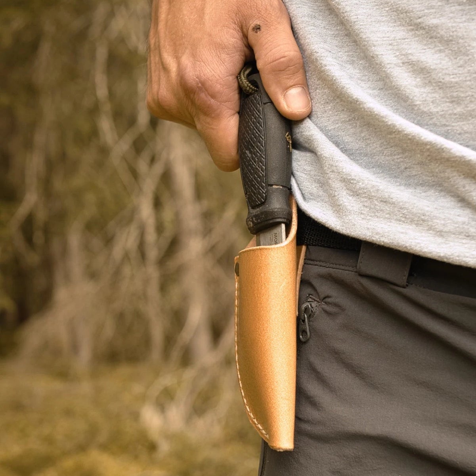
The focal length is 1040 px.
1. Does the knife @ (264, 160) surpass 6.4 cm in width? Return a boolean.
false
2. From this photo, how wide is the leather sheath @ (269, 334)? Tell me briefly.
Around 4.0 cm, I'd say.
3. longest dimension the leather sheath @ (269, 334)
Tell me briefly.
Maybe 16.9 cm.
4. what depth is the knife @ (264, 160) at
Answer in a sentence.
The camera is 70.2 cm from the knife @ (264, 160).
